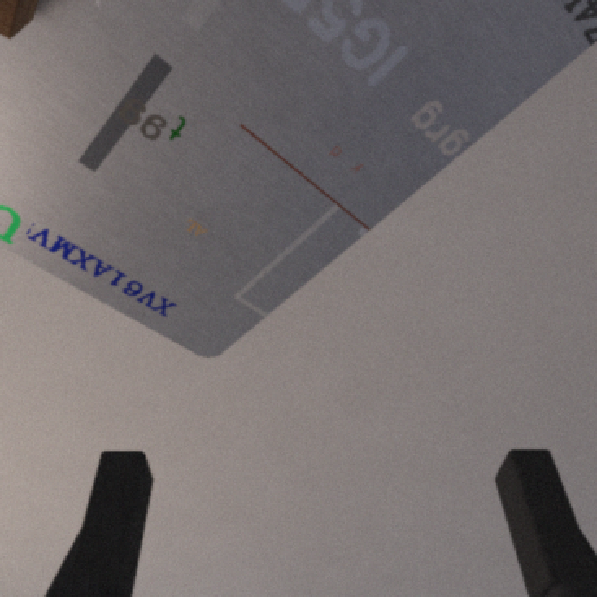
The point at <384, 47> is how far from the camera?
26.0 cm

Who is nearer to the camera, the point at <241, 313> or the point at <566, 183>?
The point at <566, 183>

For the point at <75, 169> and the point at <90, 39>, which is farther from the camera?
The point at <75, 169>

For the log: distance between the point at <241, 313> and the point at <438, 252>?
13.1 cm

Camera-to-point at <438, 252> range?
34.0 cm

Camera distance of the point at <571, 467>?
50.1 cm

